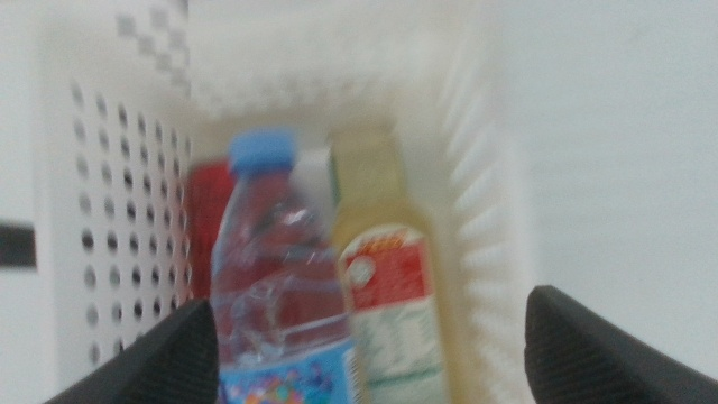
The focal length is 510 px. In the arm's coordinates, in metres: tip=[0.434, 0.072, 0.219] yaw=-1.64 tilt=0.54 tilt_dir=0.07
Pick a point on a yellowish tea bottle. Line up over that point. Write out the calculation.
Yellowish tea bottle: at (386, 279)
Going straight down, the gripper lands at: (392, 308)
Error right in the image ≈ -0.002 m
Error up in the image ≈ 0.015 m
Image right, in the arm's axes = (cos(yaw), sin(yaw)) = (cos(-1.64), sin(-1.64)) = (-0.069, -0.998)
Image up, in the arm's axes = (-sin(yaw), cos(yaw)) = (0.998, -0.069)
Move = error right × image right + error up × image up = -0.002 × (-0.069, -0.998) + 0.015 × (0.998, -0.069) = (0.015, 0.001) m
Target = tip + move = (0.434, 0.072) + (0.015, 0.001) = (0.449, 0.073) m
Length of the move = √(0.015² + 0.001²) = 0.015 m
Already lined up (within 0.02 m)? 0.015 < 0.02, so yes
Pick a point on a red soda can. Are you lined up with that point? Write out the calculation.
Red soda can: at (208, 208)
Going straight down, the gripper lands at: (392, 308)
Error right in the image ≈ -0.102 m
Error up in the image ≈ 0.058 m
Image right, in the arm's axes = (cos(yaw), sin(yaw)) = (cos(-1.64), sin(-1.64)) = (-0.069, -0.998)
Image up, in the arm's axes = (-sin(yaw), cos(yaw)) = (0.998, -0.069)
Move = error right × image right + error up × image up = -0.102 × (-0.069, -0.998) + 0.058 × (0.998, -0.069) = (0.065, 0.098) m
Target = tip + move = (0.434, 0.072) + (0.065, 0.098) = (0.499, 0.170) m
Length of the move = √(0.065² + 0.098²) = 0.118 m
Lined up (within 0.02 m)? 0.118 ≥ 0.02, so no
